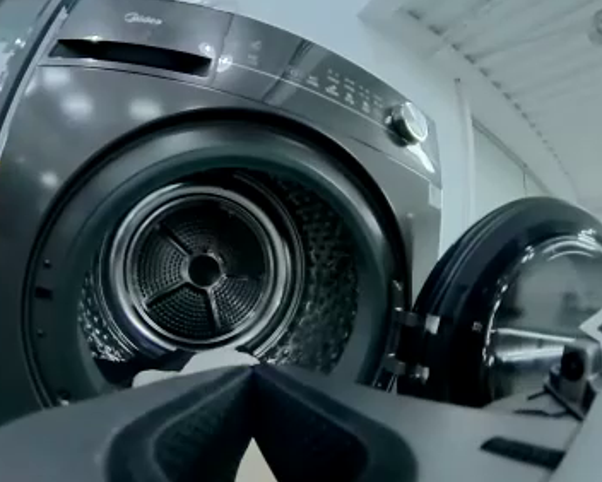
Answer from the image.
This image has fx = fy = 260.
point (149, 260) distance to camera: 0.63 m
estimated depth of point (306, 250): 0.78 m
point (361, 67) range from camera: 0.35 m
